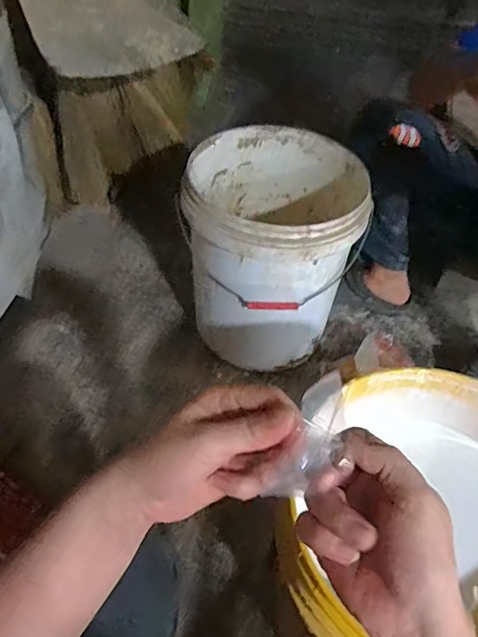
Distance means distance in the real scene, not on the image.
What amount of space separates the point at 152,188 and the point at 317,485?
1155 mm

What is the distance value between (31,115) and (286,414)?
0.98 meters

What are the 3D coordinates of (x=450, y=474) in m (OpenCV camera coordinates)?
(0.252, 0.186, 0.630)

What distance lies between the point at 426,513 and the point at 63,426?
0.83 metres

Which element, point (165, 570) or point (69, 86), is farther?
point (69, 86)

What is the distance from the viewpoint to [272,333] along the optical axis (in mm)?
983

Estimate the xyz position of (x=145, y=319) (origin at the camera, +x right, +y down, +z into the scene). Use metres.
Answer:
(-0.195, 0.002, 1.135)

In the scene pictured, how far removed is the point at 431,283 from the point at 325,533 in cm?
107.2

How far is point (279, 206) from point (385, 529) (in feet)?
2.92

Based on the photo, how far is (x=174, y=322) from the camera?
1.13 meters

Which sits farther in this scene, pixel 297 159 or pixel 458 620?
pixel 297 159

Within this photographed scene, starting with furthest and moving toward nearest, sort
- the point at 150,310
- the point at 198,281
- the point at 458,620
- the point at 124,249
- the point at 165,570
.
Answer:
1. the point at 124,249
2. the point at 150,310
3. the point at 198,281
4. the point at 165,570
5. the point at 458,620

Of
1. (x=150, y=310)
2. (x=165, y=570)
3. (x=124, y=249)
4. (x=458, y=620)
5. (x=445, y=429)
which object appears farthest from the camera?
(x=124, y=249)

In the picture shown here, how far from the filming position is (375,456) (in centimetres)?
29.8

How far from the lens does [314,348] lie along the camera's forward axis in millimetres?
1103

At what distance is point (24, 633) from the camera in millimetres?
311

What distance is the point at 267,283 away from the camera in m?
0.89

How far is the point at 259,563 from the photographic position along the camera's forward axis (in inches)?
31.25

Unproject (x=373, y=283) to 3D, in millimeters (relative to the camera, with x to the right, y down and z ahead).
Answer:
(289, -74, 1152)

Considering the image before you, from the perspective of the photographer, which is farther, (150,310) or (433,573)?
(150,310)

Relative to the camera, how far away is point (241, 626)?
756mm

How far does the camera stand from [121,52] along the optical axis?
3.283ft

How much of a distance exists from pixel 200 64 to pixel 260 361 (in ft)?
3.56
